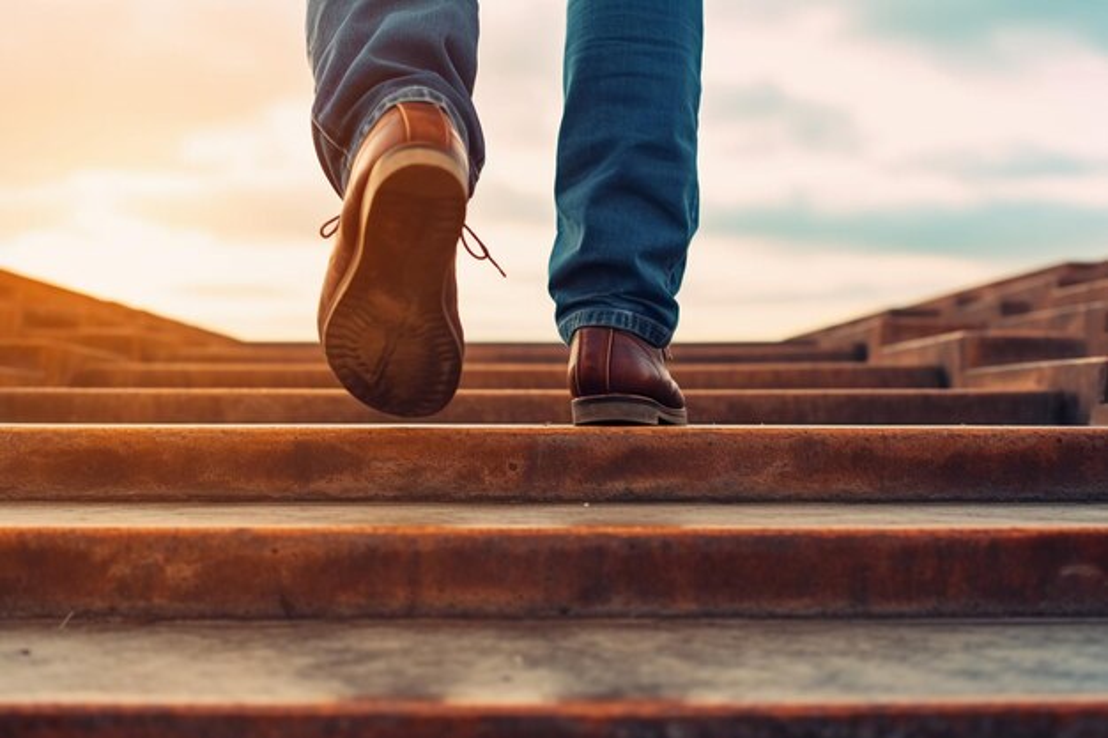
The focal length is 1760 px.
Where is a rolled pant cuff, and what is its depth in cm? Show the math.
Pixel: (392, 103)
Opposite edges: (347, 151), (452, 105)
Size in the image = sqrt((452 - 347)^2 + (151 - 105)^2) = 115 px
True size ≈ 8.4 cm
Distance from the camera = focal length * true size / size in the image = 1760 * 8.4 / 115 = 128.6 cm
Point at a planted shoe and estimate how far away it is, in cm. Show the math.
Pixel: (622, 381)
Opposite edges: (570, 351), (687, 420)
Size in the image = sqrt((687 - 570)^2 + (420 - 351)^2) = 136 px
True size ≈ 10.9 cm
Distance from the camera = focal length * true size / size in the image = 1760 * 10.9 / 136 = 141.1 cm
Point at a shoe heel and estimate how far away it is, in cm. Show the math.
Pixel: (625, 411)
Opposite edges: (572, 407), (687, 415)
Size in the image = sqrt((687 - 572)^2 + (415 - 407)^2) = 115 px
True size ≈ 9.4 cm
Distance from the camera = focal length * true size / size in the image = 1760 * 9.4 / 115 = 143.9 cm
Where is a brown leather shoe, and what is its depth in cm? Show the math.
Pixel: (400, 266)
Opposite edges: (386, 411), (415, 103)
Size in the image = sqrt((415 - 386)^2 + (411 - 103)^2) = 309 px
True size ≈ 23.2 cm
Distance from the camera = focal length * true size / size in the image = 1760 * 23.2 / 309 = 132.1 cm
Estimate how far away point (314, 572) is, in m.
1.184
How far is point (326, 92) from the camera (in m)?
1.338
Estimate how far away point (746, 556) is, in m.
1.196
